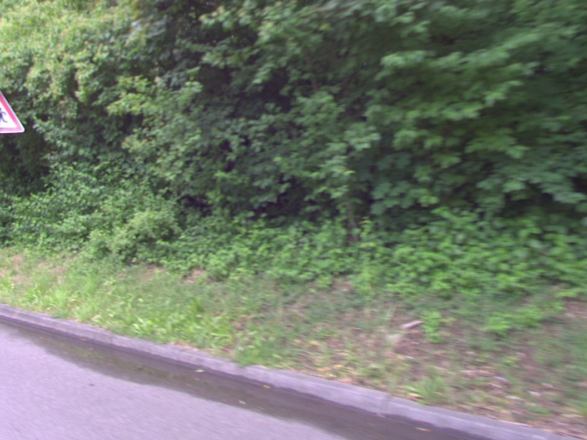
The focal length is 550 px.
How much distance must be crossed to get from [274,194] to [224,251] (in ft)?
3.49

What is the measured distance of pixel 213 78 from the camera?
7063mm

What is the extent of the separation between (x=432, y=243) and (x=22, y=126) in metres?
6.62

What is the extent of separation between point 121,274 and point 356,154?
148 inches

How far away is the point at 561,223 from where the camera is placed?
18.5 feet

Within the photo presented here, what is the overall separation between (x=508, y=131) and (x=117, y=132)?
5303mm

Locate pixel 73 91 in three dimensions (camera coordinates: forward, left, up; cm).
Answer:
(744, 310, 176)

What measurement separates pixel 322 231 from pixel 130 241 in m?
2.70

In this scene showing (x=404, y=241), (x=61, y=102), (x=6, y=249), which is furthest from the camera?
(x=6, y=249)

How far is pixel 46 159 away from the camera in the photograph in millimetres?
10411

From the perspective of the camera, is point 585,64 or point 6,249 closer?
point 585,64

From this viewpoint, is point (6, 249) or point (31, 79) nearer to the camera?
point (31, 79)

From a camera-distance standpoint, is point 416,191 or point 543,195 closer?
point 416,191

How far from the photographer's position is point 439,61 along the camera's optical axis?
191 inches

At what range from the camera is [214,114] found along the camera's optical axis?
670 cm

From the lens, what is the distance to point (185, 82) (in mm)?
6420

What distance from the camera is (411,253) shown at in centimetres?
552

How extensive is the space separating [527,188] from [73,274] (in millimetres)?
5949

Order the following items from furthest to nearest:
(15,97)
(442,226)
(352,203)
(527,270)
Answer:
(15,97), (352,203), (442,226), (527,270)

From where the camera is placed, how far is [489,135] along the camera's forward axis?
577 cm

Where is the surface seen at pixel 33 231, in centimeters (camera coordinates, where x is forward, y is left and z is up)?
(921, 453, -20)

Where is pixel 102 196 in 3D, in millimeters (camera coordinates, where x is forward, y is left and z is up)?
(8616, 3081, 363)

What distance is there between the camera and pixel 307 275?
242 inches
